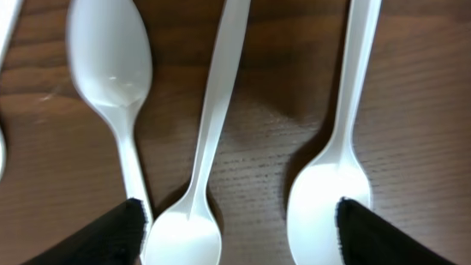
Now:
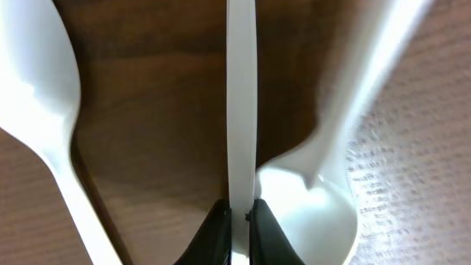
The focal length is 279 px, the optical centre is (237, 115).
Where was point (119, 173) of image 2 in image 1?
[163, 145]
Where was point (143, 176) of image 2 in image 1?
[180, 149]
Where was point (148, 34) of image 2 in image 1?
[200, 52]
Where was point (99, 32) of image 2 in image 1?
[169, 47]
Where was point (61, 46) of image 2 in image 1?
[144, 54]
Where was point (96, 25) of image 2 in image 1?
[167, 43]
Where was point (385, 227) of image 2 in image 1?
hidden
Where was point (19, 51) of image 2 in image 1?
[117, 54]
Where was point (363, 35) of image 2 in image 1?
[336, 66]
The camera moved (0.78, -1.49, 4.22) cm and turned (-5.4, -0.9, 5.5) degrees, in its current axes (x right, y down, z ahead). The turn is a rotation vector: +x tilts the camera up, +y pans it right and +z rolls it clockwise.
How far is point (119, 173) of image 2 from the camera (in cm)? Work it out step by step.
Match in image 1: (163, 145)
Lens distortion: small
Without the rotation = (163, 145) rotated by (5.4, 0.9, -5.5) degrees = (170, 125)
Disparity in x = 170 - 119 = 51 px
Pixels from centre = 170 - 237 = -67 px
Depth = (focal length * move right - pixels from centre * move ahead) / disparity = (279 * 0.78 - (-67) * 4.22) / 51 = (217.62 - (-282.74)) / 51 = 500.36 / 51 = 9.8 cm
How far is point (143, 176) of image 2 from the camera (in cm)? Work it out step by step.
Match in image 1: (180, 149)
Lens distortion: small
Without the rotation = (180, 149) rotated by (5.4, 0.9, -5.5) degrees = (187, 128)
Disparity in y = 128 - 176 = -48 px
Pixels from centre = 128 - 115 = 13 px
Depth = (focal length * move down - pixels from centre * move ahead) / disparity = (279 * (-1.49) - 13 * 4.22) / (-48) = (-415.71 - 54.86) / (-48) = -470.57 / (-48) = 9.8 cm
